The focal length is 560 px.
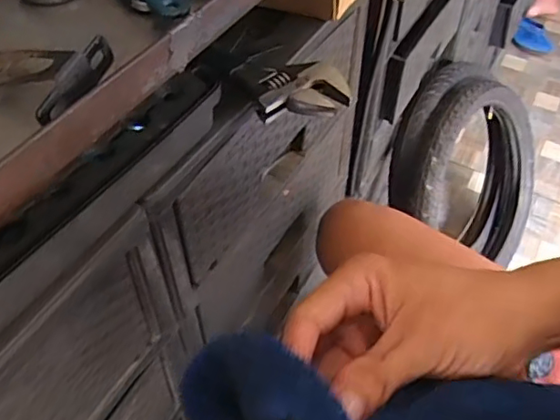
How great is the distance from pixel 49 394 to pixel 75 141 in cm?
21.5

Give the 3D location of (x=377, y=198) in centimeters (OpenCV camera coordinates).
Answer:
(20.9, -3.0, 120.5)

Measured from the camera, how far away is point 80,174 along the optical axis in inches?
13.66

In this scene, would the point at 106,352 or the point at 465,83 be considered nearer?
the point at 106,352

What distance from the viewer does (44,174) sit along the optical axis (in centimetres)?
24.6

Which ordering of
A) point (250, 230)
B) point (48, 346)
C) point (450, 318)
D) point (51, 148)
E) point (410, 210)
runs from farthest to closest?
point (410, 210) → point (250, 230) → point (48, 346) → point (450, 318) → point (51, 148)

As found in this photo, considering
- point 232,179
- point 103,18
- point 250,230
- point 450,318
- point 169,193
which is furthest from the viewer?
point 250,230

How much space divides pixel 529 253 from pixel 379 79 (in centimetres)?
69.0

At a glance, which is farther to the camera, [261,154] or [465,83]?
[465,83]

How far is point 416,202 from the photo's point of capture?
3.192 ft

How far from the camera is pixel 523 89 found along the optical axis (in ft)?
5.797

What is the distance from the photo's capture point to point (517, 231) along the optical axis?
1.295 m

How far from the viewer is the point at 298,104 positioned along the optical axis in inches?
17.27

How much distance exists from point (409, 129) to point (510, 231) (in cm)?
44.4

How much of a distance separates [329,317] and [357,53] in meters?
0.419

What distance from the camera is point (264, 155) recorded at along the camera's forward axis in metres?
0.523

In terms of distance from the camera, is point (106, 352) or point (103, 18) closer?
point (103, 18)

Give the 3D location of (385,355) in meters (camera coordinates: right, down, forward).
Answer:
(0.048, 0.065, 0.264)

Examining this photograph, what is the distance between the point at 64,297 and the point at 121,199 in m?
0.071

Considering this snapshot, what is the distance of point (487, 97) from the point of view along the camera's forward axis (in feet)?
3.404

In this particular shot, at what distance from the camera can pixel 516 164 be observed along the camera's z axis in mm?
1223

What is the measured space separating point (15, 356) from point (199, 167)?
0.580 feet

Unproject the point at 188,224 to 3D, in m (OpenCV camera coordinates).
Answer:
(-0.073, 0.010, 0.451)
